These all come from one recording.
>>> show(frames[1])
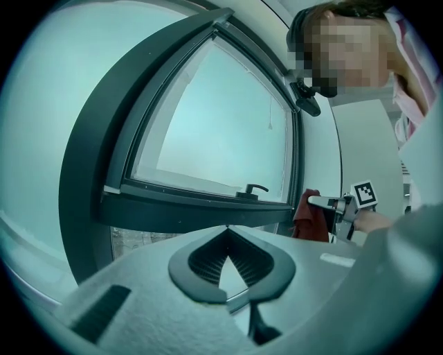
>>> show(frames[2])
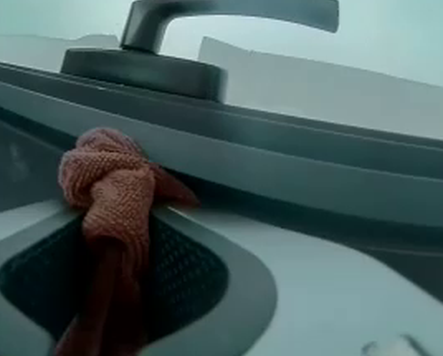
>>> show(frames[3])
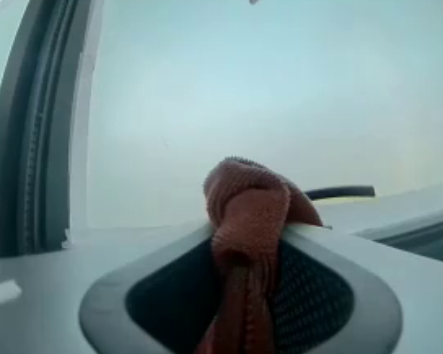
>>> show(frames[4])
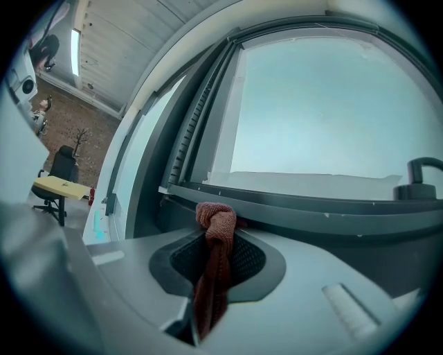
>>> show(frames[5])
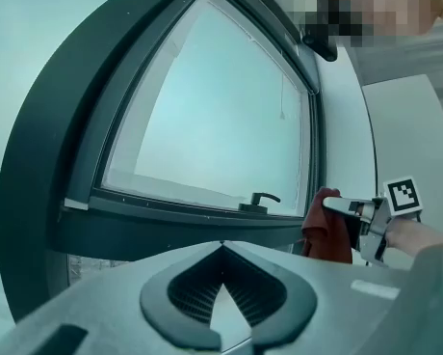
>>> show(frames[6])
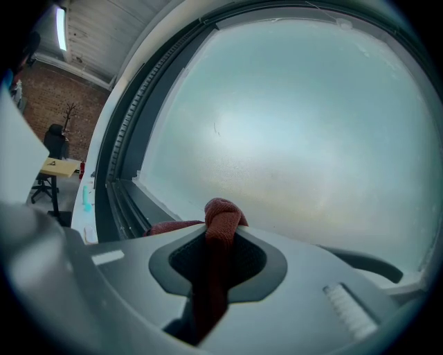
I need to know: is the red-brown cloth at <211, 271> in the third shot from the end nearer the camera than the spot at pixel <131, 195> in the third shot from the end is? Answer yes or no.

Yes

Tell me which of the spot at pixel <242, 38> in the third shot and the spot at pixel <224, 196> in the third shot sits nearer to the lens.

The spot at pixel <224, 196> in the third shot

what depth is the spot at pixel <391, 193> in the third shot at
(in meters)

0.274 m

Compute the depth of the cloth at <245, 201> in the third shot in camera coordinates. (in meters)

0.098 m

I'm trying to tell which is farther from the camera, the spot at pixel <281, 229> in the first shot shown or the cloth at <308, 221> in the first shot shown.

The spot at pixel <281, 229> in the first shot shown

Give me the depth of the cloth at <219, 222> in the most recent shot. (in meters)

0.087 m

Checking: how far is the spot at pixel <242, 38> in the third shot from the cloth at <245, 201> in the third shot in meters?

0.346 m

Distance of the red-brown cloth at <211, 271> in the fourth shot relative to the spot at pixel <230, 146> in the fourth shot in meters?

0.213 m

